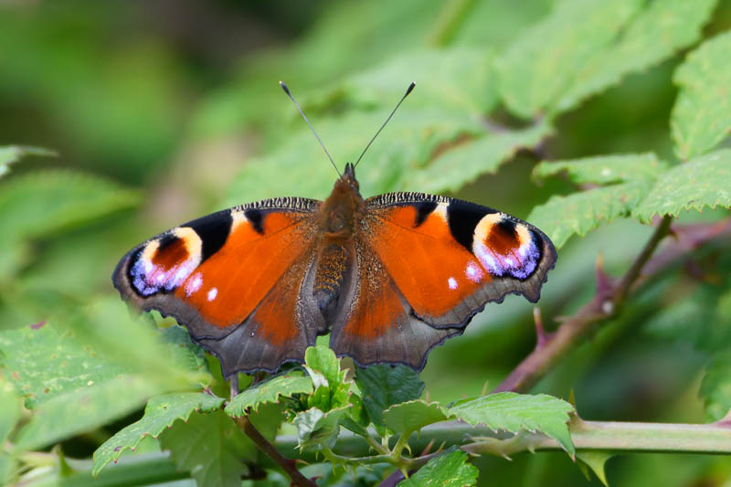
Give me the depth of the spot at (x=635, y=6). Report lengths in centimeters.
18.3
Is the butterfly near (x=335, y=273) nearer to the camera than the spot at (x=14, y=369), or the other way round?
spot at (x=14, y=369)
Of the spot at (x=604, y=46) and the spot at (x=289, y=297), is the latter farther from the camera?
No
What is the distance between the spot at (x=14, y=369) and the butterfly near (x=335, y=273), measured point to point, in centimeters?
4.4
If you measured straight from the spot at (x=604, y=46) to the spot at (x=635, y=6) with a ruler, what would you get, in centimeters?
0.9
